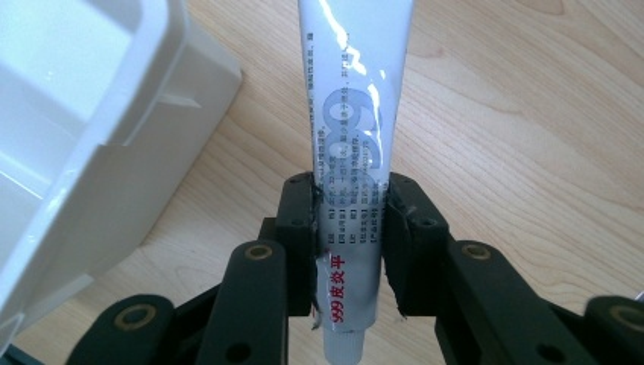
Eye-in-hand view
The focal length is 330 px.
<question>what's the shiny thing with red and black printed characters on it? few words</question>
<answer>a squeeze tube of ointment</answer>
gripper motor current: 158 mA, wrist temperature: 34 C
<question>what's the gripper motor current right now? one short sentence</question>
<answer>The gripper motor current is 158 mA.</answer>
<question>how far away is the white tube seen at column 354, row 137 from the camera in this shot
(in millimetres) A rough figure will do.</question>
<answer>approx. 84 millimeters</answer>
<question>in the picture how much farther away point column 126, row 253 is than the box wall seen at column 97, row 152
(in millimetres) A rough figure will do.</question>
<answer>approx. 117 millimeters</answer>
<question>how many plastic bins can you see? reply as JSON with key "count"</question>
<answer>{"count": 1}</answer>
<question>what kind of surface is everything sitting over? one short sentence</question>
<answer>It's a light wood-grain surface.</answer>
